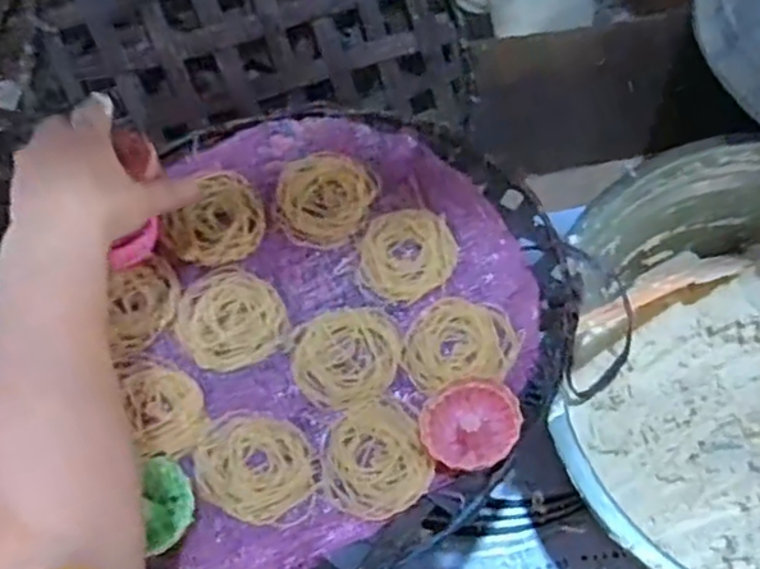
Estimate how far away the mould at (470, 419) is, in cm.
47.9
